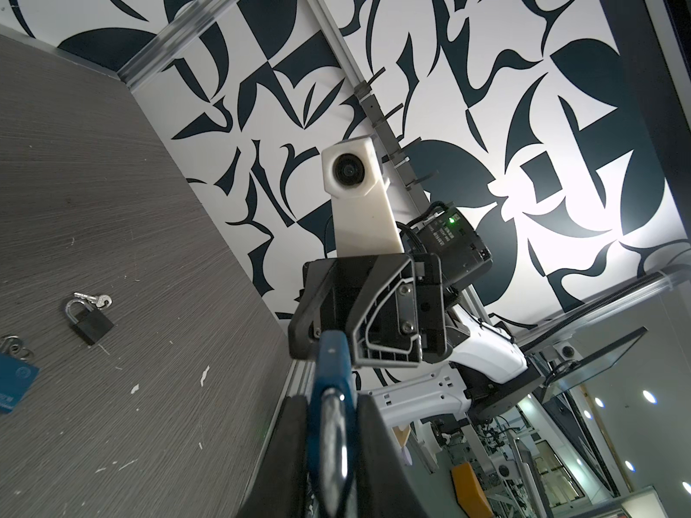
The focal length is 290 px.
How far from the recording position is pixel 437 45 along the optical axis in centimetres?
62.2

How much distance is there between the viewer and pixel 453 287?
0.276 meters

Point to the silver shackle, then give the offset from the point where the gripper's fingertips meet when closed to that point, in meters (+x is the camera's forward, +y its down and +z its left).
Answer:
(332, 430), offset (-0.023, -0.008, -0.003)

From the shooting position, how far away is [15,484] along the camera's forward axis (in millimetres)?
224

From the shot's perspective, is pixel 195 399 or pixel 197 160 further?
pixel 197 160

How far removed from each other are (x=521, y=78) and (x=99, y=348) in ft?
2.831

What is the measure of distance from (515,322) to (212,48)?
96.6cm

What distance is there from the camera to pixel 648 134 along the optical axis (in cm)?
64.7

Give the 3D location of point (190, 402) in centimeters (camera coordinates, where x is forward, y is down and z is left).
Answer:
(40.1, 18.7, 21.8)

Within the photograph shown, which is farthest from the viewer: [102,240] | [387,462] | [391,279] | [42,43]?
[42,43]

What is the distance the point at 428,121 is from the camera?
661 millimetres

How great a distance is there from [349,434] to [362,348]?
66 millimetres

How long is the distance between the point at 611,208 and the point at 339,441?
878mm

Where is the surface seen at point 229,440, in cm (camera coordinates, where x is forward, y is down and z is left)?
(43.3, 25.3, 17.4)

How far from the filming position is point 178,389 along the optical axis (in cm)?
39.2

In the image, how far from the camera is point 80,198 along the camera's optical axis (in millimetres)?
381

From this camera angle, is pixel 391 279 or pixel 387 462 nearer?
pixel 387 462

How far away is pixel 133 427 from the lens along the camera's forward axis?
0.319 meters
